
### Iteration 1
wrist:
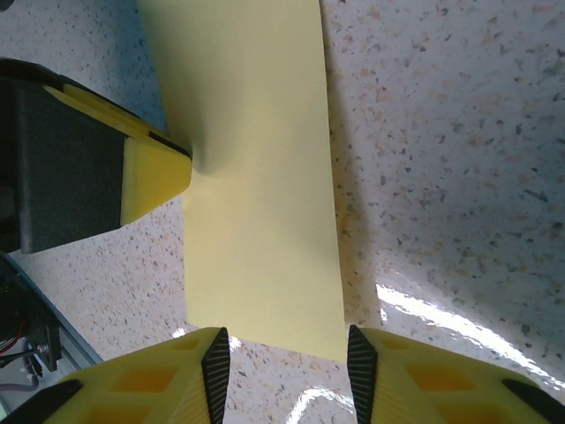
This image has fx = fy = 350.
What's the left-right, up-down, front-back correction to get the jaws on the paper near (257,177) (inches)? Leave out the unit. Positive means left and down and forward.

[+0.5, -0.8, +2.8]


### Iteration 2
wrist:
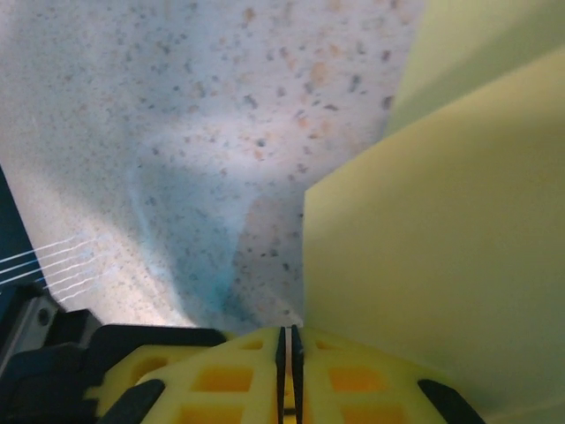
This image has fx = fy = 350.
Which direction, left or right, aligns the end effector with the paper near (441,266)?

right

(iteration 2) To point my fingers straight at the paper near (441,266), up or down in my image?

up

